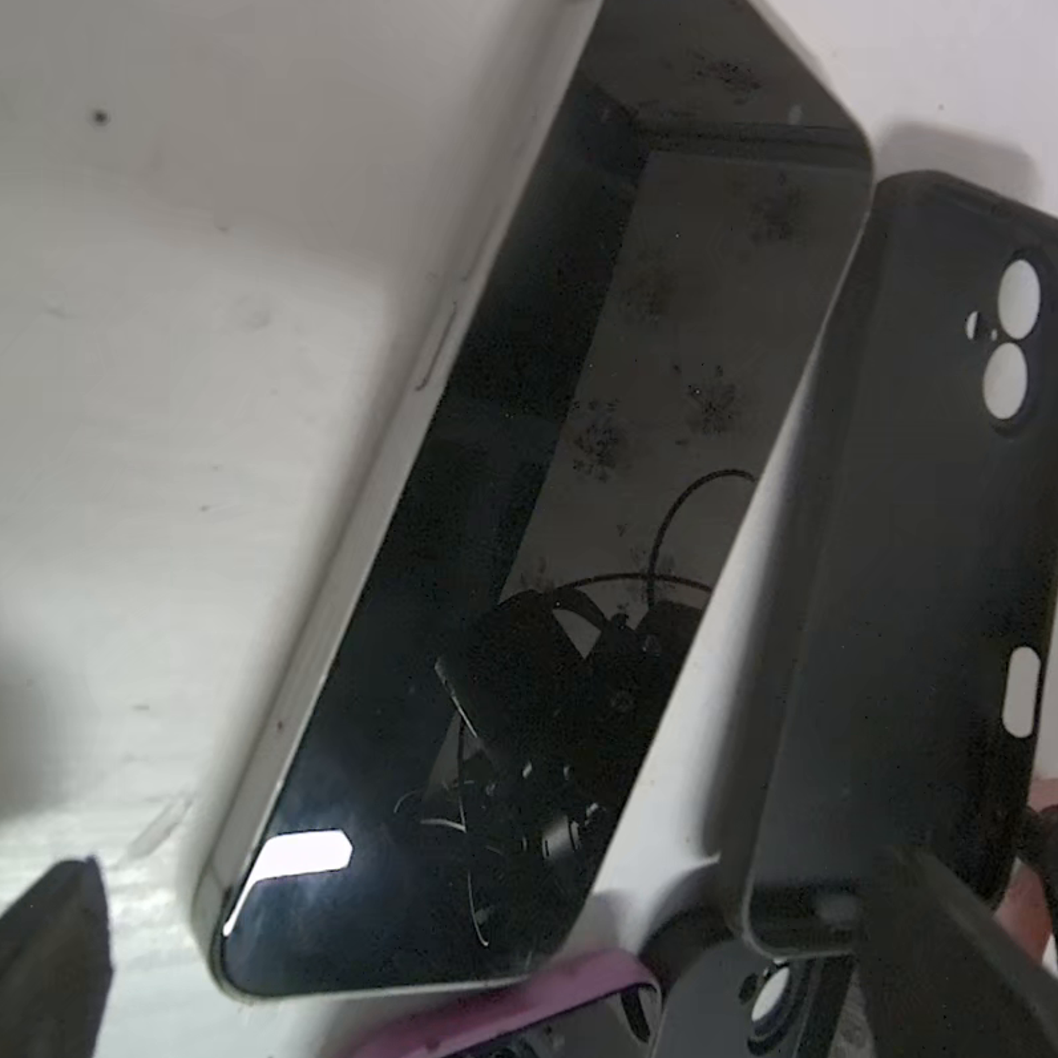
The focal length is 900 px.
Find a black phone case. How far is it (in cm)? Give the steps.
Location: (913, 588)
Opposite edges: (843, 950), (994, 194)
Apparent size = sqrt((994 - 843)^2 + (950 - 194)^2) = 771 px
True size ≈ 15.9 cm
Depth = focal length * true size / apparent size = 900 * 15.9 / 771 = 18.6 cm
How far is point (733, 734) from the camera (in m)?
0.190
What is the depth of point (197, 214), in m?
0.101
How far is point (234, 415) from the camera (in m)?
0.109
